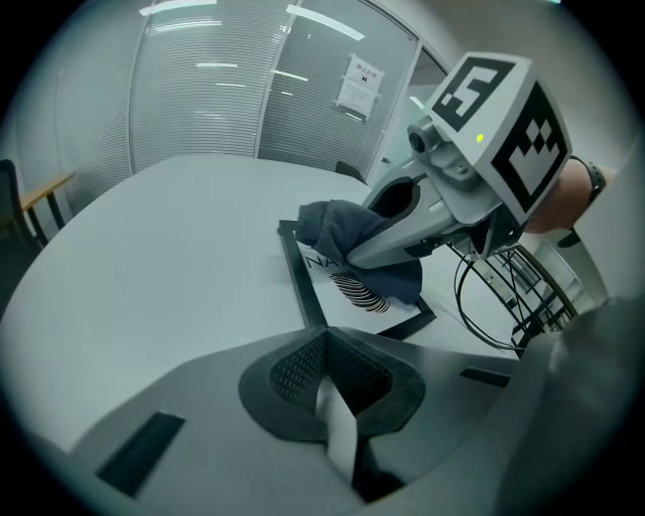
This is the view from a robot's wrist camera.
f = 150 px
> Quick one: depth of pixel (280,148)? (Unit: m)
1.071 metres
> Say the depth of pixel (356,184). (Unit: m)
0.715 metres
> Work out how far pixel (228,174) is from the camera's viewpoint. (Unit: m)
0.349 metres
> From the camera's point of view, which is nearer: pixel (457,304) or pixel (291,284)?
pixel (291,284)
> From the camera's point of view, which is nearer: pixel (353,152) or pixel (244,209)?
pixel (244,209)
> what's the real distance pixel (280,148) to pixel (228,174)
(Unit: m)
0.983 metres
